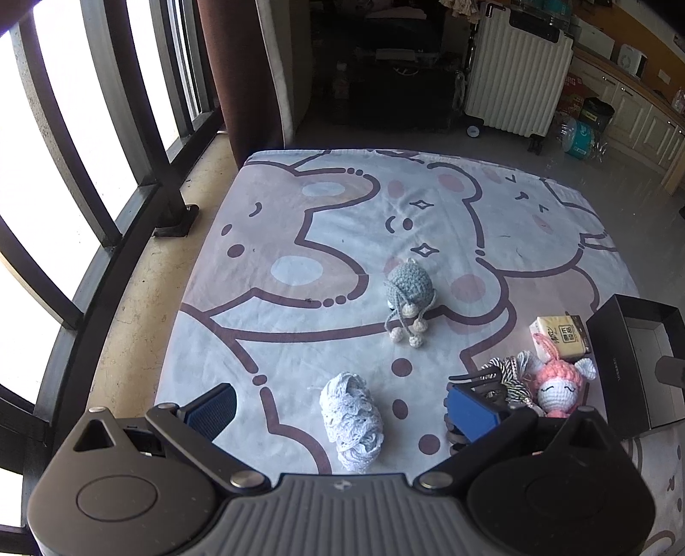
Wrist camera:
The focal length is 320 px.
> Depth reading at the spot at pixel 188,460? Roughly is fine. Don't use digits.
six centimetres
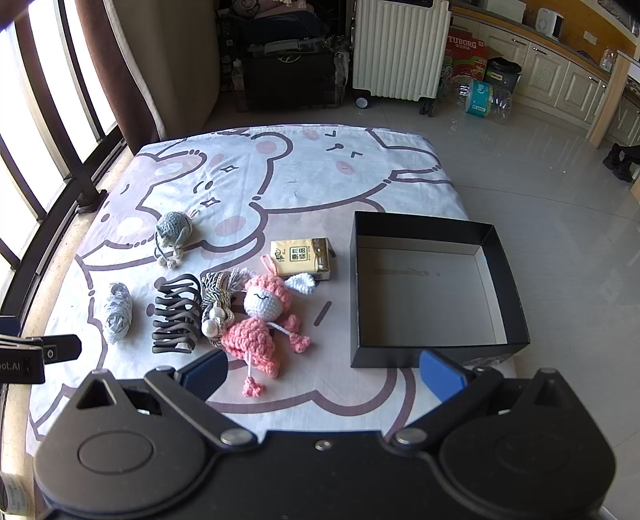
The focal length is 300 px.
> Depth reading at the spot at pixel 247,167? Roughly is fine. Don't use digits.
fifty-three centimetres
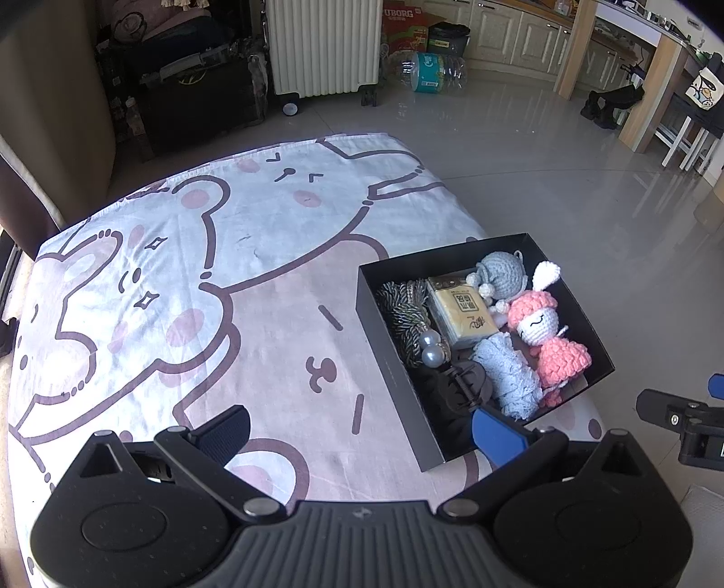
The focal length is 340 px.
> Depth reading at the spot at pixel 469,381? Roughly is fine. Don't use digits.
twenty-six centimetres
